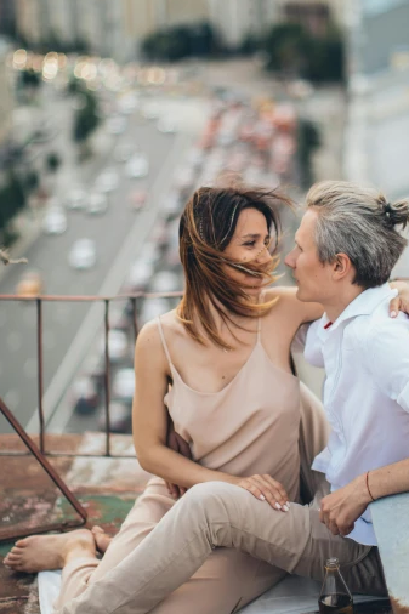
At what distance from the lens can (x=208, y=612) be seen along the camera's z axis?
7.63 ft

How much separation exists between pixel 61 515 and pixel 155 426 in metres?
0.69

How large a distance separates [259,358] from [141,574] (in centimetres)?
55

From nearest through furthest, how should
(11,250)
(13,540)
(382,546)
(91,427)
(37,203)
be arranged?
(382,546) → (13,540) → (91,427) → (11,250) → (37,203)

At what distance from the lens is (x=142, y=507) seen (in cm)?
250

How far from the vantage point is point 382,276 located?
231cm

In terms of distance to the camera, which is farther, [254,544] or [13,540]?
[13,540]

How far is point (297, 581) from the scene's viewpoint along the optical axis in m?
2.47

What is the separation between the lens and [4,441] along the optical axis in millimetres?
3530

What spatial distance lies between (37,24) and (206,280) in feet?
225

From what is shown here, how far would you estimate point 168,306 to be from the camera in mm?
25151

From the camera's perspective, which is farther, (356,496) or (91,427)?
(91,427)

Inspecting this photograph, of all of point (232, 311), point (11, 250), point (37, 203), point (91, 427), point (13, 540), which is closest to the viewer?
point (232, 311)

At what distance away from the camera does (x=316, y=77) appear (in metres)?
48.5

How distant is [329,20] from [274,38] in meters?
5.45

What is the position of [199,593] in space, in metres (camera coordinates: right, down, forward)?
(-0.01, 0.60, 2.32)

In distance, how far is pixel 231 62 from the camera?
65.4m

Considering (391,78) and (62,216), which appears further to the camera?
(62,216)

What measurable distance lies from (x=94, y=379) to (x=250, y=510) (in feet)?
61.8

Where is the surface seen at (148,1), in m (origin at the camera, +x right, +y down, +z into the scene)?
(-3.45, -18.87, 68.08)

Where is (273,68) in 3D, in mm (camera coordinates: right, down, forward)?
(3377, -11648, 53665)

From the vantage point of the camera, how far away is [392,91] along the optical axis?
20466mm

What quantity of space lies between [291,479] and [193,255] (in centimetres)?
58
